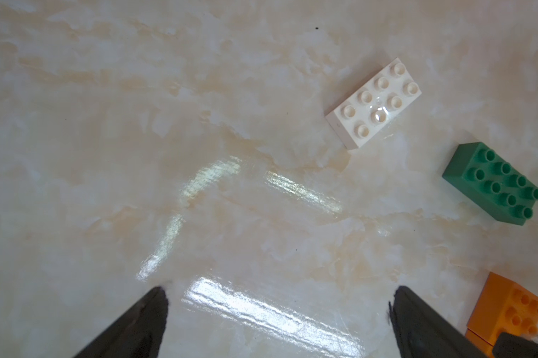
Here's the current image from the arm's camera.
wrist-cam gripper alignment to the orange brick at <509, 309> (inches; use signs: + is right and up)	[6.8, -3.5]
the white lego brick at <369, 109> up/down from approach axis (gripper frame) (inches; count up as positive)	1.7
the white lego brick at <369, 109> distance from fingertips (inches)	5.2
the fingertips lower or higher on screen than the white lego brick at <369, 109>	lower
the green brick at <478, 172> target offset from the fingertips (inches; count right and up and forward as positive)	[5.8, 0.0, 3.7]
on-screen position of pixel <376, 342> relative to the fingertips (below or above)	below
